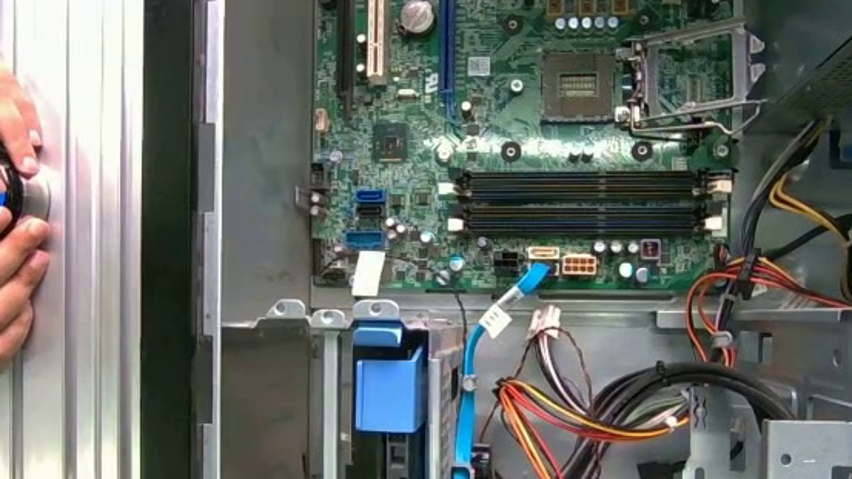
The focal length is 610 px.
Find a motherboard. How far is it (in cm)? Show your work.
Location: (524, 100)
Edge pixels: (315, 115), (731, 118)
Apparent size = √((731 - 315)² + (118 - 115)²) = 416 px
Actual size ≈ 23.7 cm
Distance = focal length · actual size / apparent size = 610 · 23.7 / 416 = 34.8 cm
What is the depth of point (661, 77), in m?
0.342
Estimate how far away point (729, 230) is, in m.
0.343
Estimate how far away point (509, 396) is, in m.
0.320
